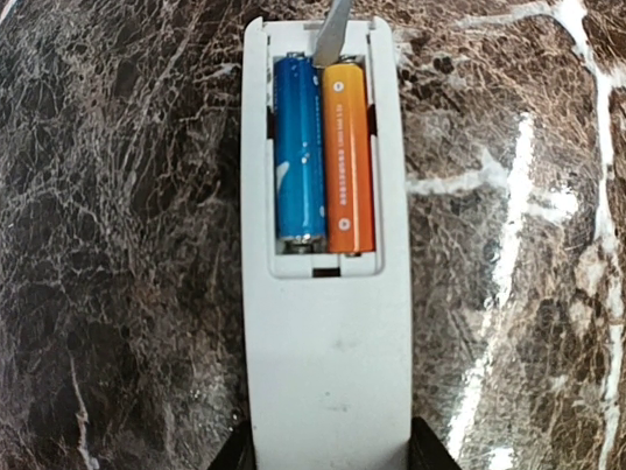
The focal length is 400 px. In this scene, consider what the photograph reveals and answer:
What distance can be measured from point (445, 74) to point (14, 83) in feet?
0.494

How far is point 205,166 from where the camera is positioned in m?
0.106

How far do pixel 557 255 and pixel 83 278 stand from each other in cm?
13.8

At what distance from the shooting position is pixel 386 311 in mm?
81

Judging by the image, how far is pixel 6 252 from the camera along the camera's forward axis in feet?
0.362

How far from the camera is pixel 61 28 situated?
0.113 meters

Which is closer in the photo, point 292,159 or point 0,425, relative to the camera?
point 292,159

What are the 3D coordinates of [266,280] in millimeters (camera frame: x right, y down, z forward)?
(-9, 9, 81)

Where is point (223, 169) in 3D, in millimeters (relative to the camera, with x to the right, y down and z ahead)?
(-24, -18, 105)

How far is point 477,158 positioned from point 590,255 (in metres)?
0.045

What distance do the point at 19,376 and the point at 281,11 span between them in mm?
149

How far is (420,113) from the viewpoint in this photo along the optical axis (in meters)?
0.102

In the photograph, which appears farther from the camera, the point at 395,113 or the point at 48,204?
the point at 48,204

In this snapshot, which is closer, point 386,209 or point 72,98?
point 386,209

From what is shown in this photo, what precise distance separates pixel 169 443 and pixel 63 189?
0.276 ft

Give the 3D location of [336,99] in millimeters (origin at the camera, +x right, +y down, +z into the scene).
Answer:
(5, -30, 84)

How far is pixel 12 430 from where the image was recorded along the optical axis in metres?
0.108

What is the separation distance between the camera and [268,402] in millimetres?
79

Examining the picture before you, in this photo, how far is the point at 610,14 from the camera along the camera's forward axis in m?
0.098

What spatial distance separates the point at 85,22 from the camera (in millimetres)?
112
